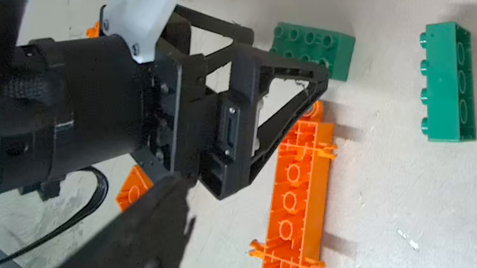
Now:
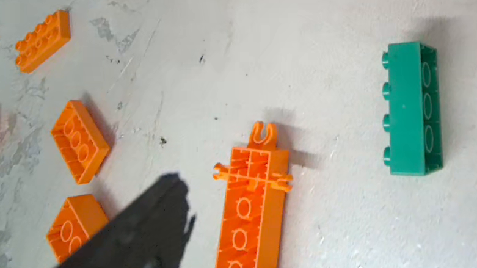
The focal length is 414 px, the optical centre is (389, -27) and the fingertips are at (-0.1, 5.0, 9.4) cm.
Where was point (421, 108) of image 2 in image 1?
[456, 83]
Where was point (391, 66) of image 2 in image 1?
[429, 45]
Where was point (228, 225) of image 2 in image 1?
[279, 189]
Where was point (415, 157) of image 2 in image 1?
[451, 127]
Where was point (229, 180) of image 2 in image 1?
[280, 148]
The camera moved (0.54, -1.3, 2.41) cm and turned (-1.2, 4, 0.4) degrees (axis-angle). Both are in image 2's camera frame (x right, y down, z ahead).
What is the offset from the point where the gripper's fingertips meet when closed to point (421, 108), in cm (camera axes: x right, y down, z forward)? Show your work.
In image 1: (456, 83)
Lens distortion: small
With the camera's turn undone = (456, 83) rotated by (1.2, -4, -0.4) degrees = (427, 72)
Shift in y = 72 - 108 = -36 px
Pixels from centre = 72 - (-27) = 99 px
Depth = (focal length × move down - pixels from centre × move ahead) / shift = (414 × (-1.3) - 99 × 2.41) / (-36) = (-538.2 - 238.59) / (-36) = -776.79 / (-36) = 21.6 cm
Right of the camera ≈ 1.7 cm
Down from the camera ≈ 6.6 cm
Offset = (right, down, depth) - fingertips = (1.7, 6.6, 21.6) - (-0.1, 5.0, 9.4) = (1.8, 1.6, 12.2) cm
Between the fingers? no
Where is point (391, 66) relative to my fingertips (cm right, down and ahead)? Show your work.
In image 1: (429, 45)
Lens distortion: small
With the camera's turn undone = (429, 45) rotated by (1.2, -4, -0.4) degrees = (400, 36)
Shift in y = 36 - 66 = -30 px
Pixels from centre = 36 - (-27) = 63 px
Depth = (focal length × move down - pixels from centre × move ahead) / shift = (414 × (-1.3) - 63 × 2.41) / (-30) = (-538.2 - 151.83) / (-30) = -690.03 / (-30) = 23.0 cm
Right of the camera ≈ 0.2 cm
Down from the camera ≈ 4.9 cm
Offset = (right, down, depth) - fingertips = (0.2, 4.9, 23.0) - (-0.1, 5.0, 9.4) = (0.3, -0.1, 13.6) cm
Between the fingers? no
